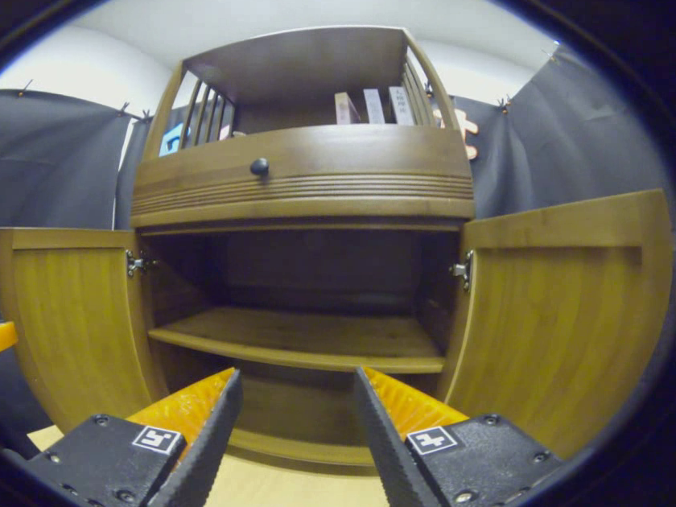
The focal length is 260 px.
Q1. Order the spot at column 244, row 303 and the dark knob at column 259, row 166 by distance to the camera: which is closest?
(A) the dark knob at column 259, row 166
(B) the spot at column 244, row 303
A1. (A)

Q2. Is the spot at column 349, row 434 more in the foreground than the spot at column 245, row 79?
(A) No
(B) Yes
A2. (B)

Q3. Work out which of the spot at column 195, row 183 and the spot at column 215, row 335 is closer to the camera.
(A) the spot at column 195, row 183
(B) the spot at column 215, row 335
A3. (A)

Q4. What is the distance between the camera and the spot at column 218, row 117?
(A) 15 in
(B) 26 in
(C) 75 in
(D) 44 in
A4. (B)

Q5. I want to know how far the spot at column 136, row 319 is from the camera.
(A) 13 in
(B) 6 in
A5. (A)

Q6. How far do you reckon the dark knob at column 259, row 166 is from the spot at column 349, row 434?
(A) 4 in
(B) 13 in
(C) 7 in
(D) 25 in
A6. (D)

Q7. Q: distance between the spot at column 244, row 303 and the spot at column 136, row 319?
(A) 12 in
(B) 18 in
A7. (A)

